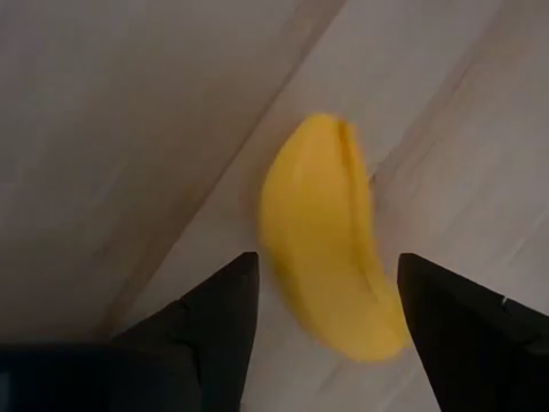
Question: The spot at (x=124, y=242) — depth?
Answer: about 0.120 m

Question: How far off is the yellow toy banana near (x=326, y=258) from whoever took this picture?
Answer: about 0.108 m

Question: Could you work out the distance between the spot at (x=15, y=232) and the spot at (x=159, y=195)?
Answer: about 0.041 m

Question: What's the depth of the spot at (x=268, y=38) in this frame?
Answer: about 0.110 m

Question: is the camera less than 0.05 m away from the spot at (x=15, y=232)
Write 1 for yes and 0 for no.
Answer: 0

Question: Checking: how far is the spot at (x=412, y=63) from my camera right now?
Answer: about 0.124 m

